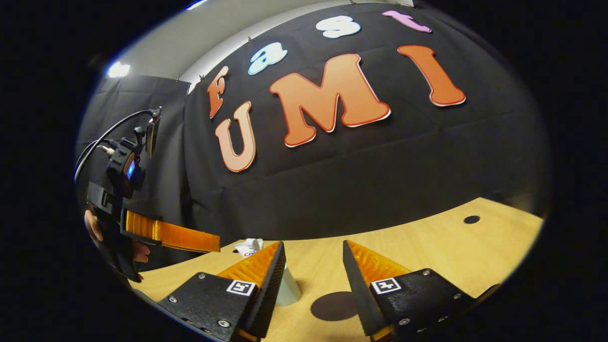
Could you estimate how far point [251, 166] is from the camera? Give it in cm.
67.4 centimetres
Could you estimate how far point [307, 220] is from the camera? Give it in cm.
55.8 centimetres
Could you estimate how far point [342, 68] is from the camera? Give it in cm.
41.5 centimetres
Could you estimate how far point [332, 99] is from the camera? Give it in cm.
45.1 centimetres
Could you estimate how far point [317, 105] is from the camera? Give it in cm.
48.0 centimetres
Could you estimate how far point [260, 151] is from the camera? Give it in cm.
63.6 centimetres
